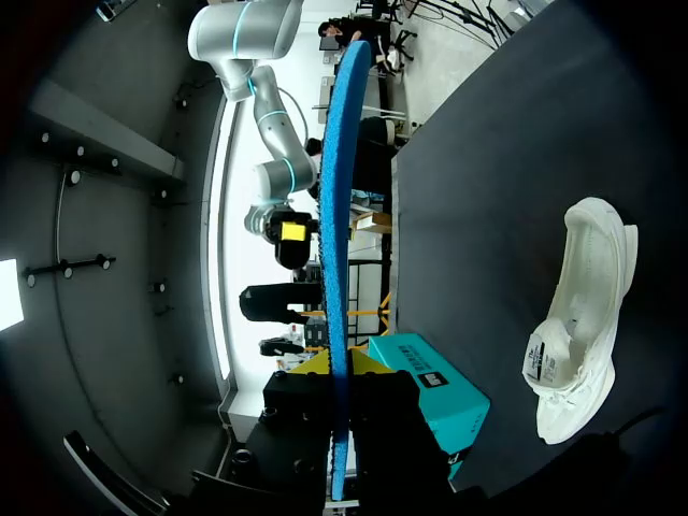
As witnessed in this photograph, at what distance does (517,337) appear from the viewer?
0.910 ft

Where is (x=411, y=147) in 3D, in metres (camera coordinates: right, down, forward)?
(0.247, -0.414, 0.711)

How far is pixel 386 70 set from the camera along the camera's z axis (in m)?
2.532

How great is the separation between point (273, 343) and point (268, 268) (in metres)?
1.110

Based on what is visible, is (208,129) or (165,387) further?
(208,129)

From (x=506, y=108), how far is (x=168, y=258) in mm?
3697

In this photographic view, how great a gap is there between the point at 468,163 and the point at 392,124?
2119 millimetres

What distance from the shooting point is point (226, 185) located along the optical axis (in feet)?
9.787

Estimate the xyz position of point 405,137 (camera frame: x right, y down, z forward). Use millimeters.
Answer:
(755, -1501, 2323)

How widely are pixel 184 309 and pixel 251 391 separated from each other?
6.022 feet

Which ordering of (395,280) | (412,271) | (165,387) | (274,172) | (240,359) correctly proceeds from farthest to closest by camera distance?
(240,359)
(165,387)
(395,280)
(412,271)
(274,172)

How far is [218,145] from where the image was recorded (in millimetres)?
2570

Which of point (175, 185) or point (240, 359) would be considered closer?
point (175, 185)

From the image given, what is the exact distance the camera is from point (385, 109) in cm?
311.2

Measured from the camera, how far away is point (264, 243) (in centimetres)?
309.8

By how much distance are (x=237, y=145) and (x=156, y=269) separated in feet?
7.263

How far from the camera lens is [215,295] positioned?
2839 mm

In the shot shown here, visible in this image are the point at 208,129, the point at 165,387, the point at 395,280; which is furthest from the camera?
the point at 208,129

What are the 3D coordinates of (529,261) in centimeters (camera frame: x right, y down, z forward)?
(29.1, -0.3, 26.5)

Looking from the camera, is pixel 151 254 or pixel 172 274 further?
pixel 172 274

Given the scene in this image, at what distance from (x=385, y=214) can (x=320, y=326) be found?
1.583m

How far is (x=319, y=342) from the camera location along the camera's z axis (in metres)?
2.804

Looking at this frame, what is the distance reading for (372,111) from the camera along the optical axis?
2.764 metres
